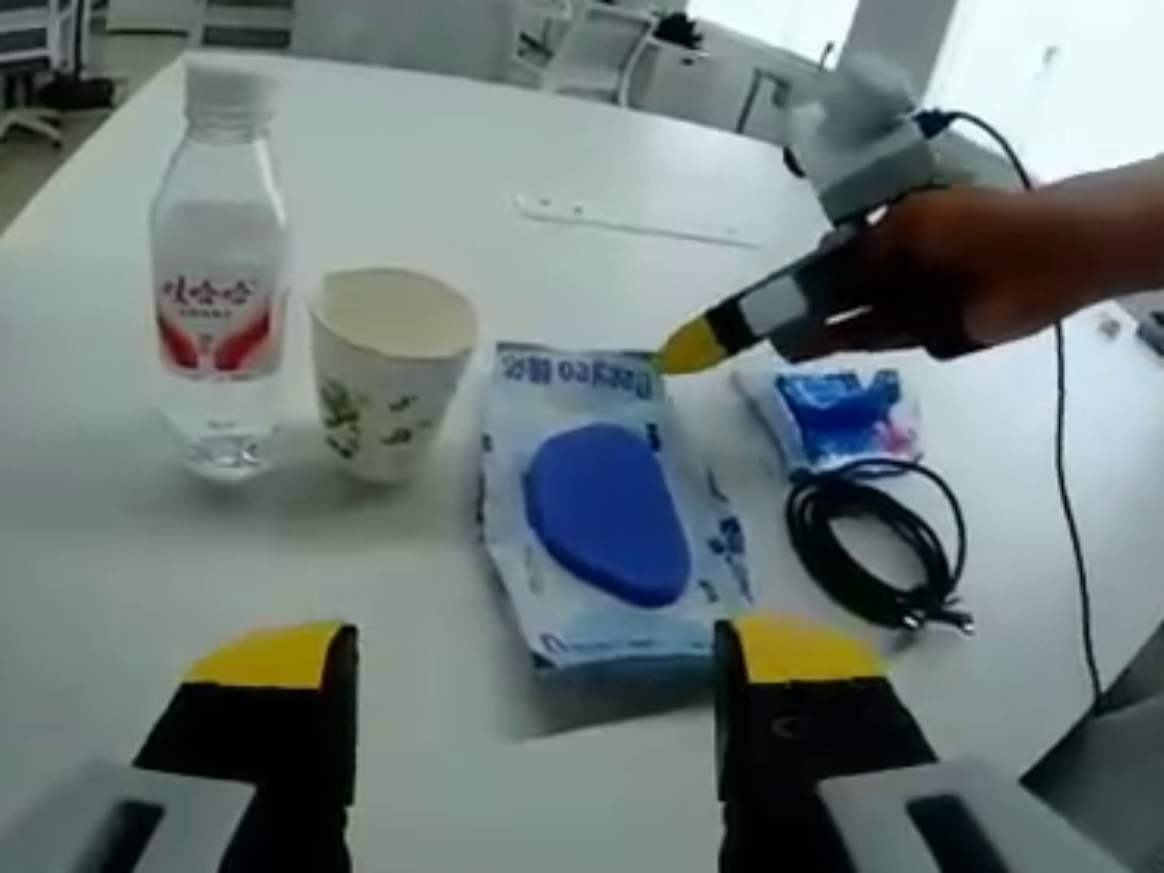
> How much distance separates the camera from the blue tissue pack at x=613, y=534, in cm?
roughly 28.8 centimetres
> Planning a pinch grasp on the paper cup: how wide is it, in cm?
roughly 6.0 centimetres
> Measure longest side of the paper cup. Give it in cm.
roughly 9.5 centimetres
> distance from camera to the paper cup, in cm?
roughly 28.8 centimetres
